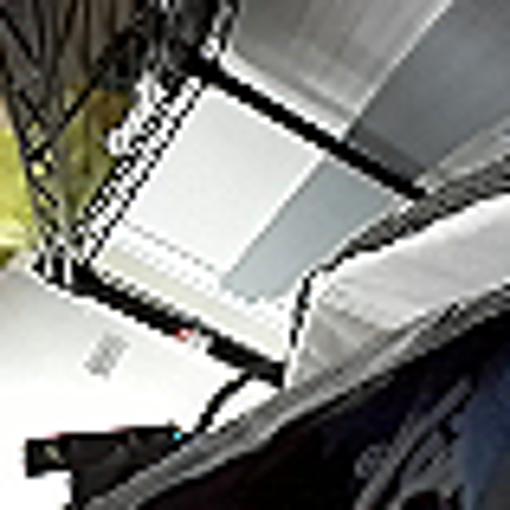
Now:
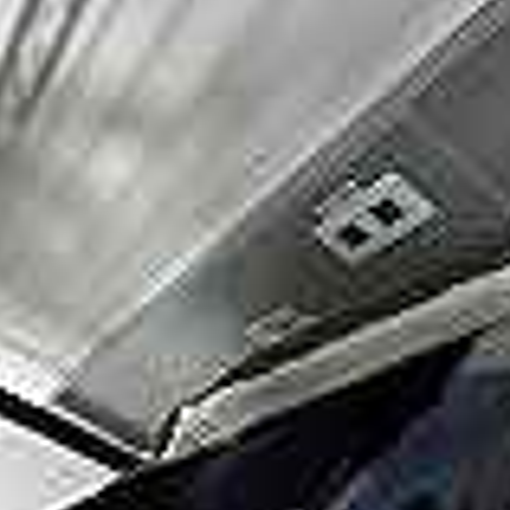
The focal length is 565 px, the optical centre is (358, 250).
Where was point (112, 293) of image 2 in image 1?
[402, 22]
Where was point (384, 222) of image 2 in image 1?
out of view
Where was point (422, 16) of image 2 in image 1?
out of view
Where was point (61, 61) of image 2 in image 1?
out of view
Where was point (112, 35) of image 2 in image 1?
out of view
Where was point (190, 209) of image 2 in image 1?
out of view
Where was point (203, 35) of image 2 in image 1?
out of view
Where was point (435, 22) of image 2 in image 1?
out of view
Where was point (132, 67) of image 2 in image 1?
out of view
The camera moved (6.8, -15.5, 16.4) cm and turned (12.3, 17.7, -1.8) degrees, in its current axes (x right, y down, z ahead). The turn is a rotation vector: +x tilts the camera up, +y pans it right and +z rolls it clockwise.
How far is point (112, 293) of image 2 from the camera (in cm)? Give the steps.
In image 1: (402, 22)
Lens distortion: small
With the camera's turn undone = (402, 22) rotated by (-12.3, -17.7, 1.8) degrees = (232, 150)
Parallax in y = 150 - 293 = -143 px
Pixels from centre = 150 - 250 = -100 px
Depth = (focal length · move down - pixels from centre · move ahead) / parallax = (565 · (-15.5) - (-100) · 16.4) / (-143) = (-8757.5 - (-1640)) / (-143) = -7117.5 / (-143) = 49.8 cm
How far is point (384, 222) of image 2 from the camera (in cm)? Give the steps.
In image 1: out of view, so can't triangulate
Depth ≈ 28.3 cm
